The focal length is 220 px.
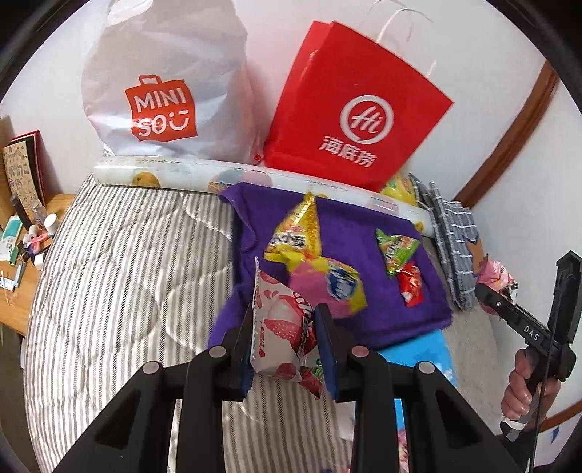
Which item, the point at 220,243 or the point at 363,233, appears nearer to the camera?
the point at 220,243

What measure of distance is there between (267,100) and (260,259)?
29.4 cm

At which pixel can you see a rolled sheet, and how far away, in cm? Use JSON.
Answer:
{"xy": [182, 175], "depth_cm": 25.0}

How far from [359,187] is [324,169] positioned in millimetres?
81

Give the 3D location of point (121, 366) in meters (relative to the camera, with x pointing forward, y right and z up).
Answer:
(0.142, -0.152, -0.104)

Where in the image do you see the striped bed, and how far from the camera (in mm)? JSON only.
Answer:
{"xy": [120, 284], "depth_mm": 184}

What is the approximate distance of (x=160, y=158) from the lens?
0.779 feet

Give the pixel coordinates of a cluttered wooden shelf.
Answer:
(22, 233)

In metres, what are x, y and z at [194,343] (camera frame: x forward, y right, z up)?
(0.185, -0.088, -0.085)

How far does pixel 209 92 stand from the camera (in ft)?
0.628

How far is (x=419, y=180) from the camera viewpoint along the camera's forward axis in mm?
552

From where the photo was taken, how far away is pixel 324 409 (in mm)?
187

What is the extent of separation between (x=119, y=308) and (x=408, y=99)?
1.488 ft

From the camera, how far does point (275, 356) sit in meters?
0.089

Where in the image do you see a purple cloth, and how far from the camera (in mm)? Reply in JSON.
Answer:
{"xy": [349, 233], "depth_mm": 342}

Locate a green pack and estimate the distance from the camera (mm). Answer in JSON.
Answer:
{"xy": [394, 249], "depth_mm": 317}

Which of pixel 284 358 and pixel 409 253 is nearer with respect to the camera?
pixel 284 358

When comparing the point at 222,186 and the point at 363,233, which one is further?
the point at 363,233

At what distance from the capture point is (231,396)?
0.062 m

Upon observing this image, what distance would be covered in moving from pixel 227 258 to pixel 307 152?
20.7cm

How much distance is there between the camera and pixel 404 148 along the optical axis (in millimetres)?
317

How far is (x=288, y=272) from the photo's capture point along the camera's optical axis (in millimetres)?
251

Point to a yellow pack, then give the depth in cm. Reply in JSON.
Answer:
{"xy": [300, 233], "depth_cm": 25.9}
